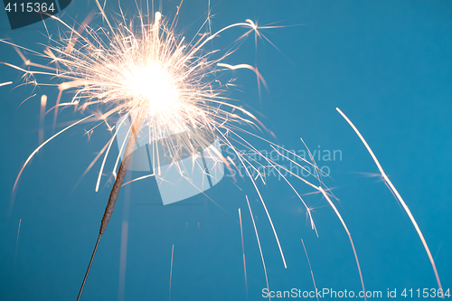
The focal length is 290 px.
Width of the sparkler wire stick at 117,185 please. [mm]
Around 3 millimetres
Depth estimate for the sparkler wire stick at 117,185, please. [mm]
Around 117 millimetres
